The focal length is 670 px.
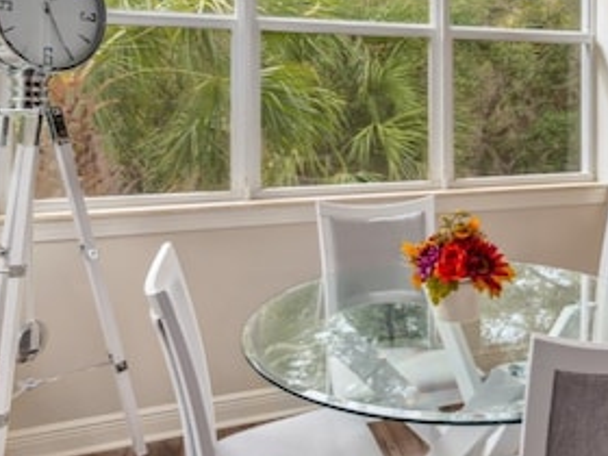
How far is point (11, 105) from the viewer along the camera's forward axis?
7.80 ft

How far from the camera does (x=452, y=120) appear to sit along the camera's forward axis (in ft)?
10.5

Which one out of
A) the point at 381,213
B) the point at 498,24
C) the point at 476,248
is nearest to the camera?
the point at 476,248

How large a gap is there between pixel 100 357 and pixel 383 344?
57.3 inches

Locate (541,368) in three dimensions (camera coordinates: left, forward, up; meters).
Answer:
(-0.39, 1.10, -0.23)

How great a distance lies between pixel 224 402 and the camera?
310 centimetres

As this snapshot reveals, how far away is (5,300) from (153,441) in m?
0.98

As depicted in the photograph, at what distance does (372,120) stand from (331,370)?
1.63 m

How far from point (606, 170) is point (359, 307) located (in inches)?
73.1

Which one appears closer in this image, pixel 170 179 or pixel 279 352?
pixel 279 352

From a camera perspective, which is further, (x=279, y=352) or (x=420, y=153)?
(x=420, y=153)

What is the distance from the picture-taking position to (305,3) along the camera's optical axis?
2968 mm

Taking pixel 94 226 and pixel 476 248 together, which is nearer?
pixel 476 248

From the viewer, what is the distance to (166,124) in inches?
116

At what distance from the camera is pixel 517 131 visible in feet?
10.9

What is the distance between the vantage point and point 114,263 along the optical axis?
2.91 meters

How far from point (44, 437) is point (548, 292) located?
6.46ft

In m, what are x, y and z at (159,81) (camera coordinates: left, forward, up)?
(0.58, 2.91, 0.62)

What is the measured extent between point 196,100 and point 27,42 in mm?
822

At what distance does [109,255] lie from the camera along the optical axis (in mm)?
2903

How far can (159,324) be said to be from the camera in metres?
1.57

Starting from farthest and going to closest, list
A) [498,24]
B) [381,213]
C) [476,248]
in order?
1. [498,24]
2. [381,213]
3. [476,248]

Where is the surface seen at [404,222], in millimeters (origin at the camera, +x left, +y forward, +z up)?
(-404, 2670, 25)
